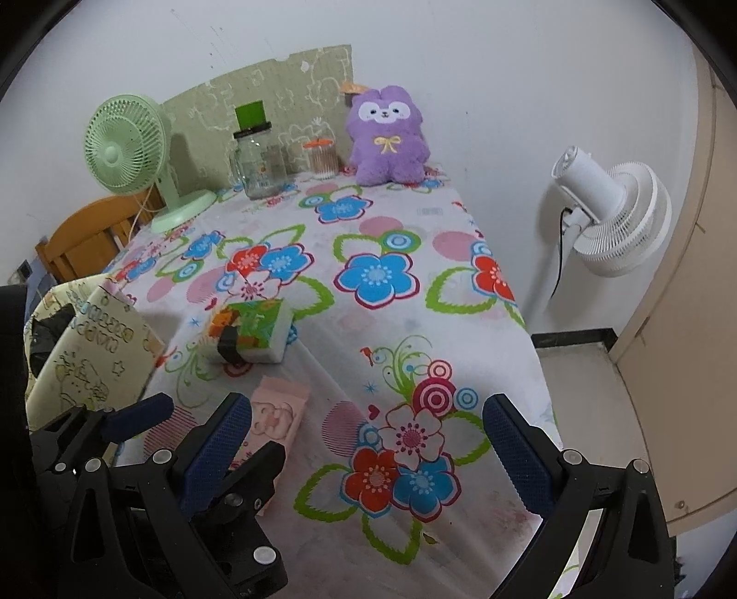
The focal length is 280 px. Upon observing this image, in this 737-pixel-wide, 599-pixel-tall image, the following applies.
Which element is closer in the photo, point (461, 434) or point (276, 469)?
point (276, 469)

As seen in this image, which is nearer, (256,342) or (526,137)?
(256,342)

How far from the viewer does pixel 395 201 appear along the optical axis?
395mm

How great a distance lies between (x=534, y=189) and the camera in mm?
560

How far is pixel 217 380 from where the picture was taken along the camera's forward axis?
0.202m

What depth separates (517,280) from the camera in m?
0.764

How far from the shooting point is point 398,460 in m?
0.151

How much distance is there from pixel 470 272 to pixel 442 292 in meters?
0.043

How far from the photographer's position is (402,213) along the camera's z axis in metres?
0.365

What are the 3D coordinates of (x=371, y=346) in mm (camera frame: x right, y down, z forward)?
(4, 23, 213)

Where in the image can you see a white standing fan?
[612, 216]

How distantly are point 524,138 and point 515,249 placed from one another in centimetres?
31.4

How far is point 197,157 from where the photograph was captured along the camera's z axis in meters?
0.524

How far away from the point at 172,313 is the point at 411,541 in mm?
316

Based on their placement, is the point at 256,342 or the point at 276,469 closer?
the point at 276,469

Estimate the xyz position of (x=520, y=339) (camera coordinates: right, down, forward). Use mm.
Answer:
(123, 19, 201)

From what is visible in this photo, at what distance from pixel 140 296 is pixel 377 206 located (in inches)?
14.43

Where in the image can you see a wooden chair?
(87, 234)

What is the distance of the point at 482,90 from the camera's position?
412 millimetres
